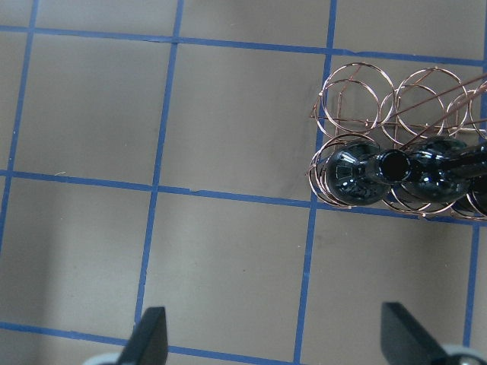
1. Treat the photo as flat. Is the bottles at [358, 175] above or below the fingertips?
above
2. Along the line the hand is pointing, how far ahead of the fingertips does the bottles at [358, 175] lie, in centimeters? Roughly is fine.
about 19 centimeters
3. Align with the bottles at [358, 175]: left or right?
right
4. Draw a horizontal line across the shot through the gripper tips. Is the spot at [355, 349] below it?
yes
